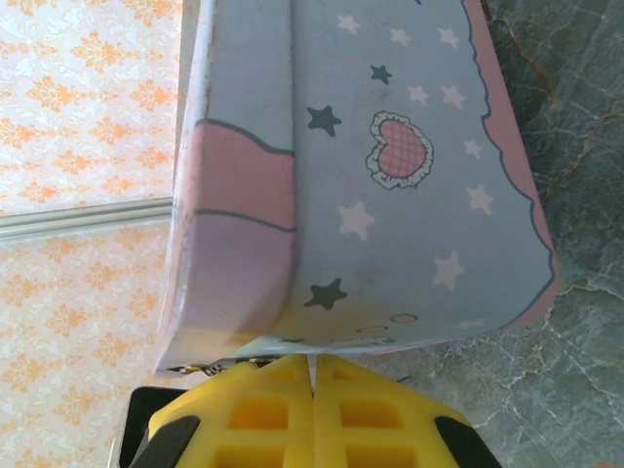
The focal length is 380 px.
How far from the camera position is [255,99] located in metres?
0.07

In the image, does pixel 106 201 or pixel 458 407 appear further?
pixel 106 201

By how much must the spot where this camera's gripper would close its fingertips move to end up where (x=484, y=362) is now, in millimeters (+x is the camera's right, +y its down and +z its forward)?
(64, 15, 51)

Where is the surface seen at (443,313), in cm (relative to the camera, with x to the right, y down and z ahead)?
(2.6, 1.7, 7.7)

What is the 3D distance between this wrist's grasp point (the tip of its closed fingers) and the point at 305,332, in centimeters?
2.5

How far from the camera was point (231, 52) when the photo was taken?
0.07m

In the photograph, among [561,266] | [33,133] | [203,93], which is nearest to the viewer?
[203,93]

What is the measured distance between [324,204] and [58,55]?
1.822 ft

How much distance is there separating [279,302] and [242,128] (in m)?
0.03

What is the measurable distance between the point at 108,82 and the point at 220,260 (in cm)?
57.8

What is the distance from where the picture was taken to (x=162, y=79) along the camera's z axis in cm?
54.9

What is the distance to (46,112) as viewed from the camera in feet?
1.74

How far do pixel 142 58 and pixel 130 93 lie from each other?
63 mm

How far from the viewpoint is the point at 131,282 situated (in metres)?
0.72

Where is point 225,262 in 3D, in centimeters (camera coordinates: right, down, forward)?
(-1.4, 0.5, 6.0)

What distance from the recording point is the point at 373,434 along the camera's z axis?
6.0cm

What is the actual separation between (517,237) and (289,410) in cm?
5.7

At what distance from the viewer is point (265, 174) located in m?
0.07

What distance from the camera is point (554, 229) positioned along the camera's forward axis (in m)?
0.11

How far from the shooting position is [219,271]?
6.0 cm

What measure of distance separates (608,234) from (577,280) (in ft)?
0.05

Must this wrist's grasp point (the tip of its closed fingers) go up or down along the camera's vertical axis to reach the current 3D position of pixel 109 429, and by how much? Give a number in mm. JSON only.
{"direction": "down", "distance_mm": 276}

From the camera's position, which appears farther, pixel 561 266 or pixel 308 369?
pixel 561 266

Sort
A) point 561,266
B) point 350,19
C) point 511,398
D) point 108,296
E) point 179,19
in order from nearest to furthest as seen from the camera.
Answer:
point 350,19, point 561,266, point 511,398, point 179,19, point 108,296

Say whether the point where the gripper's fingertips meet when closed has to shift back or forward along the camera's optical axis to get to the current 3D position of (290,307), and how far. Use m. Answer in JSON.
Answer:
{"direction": "back", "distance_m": 0.025}

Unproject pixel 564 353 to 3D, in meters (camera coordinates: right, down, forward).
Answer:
(0.076, 0.038, 0.116)

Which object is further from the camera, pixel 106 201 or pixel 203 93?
pixel 106 201
